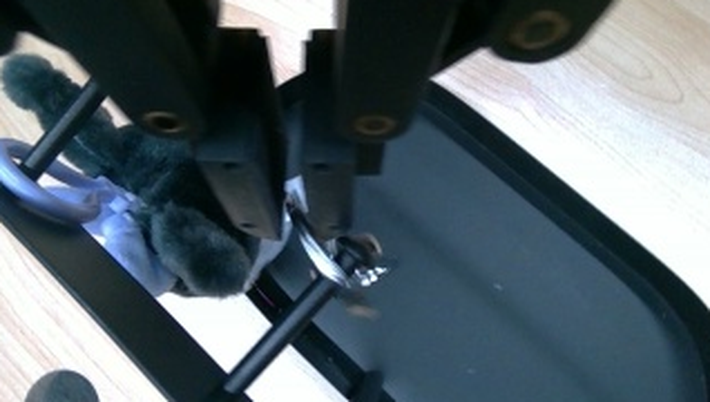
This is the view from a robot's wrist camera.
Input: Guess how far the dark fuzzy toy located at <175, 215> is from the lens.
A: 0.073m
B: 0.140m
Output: B
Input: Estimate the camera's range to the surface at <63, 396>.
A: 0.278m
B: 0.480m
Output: A
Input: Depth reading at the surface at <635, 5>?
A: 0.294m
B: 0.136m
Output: A
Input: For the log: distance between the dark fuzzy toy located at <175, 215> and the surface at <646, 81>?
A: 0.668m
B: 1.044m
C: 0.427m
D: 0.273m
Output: D
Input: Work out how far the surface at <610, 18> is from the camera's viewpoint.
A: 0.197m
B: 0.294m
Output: B
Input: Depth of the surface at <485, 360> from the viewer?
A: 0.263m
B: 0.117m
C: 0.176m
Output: A
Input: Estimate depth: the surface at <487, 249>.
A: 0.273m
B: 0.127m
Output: A
